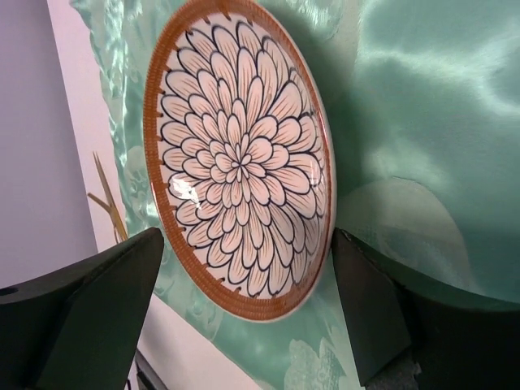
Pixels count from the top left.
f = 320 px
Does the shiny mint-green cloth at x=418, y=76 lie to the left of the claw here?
No.
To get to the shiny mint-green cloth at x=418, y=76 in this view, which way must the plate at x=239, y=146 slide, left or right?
right
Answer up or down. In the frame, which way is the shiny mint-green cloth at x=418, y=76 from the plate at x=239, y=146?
up
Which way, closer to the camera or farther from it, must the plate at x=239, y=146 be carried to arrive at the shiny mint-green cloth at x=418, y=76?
closer
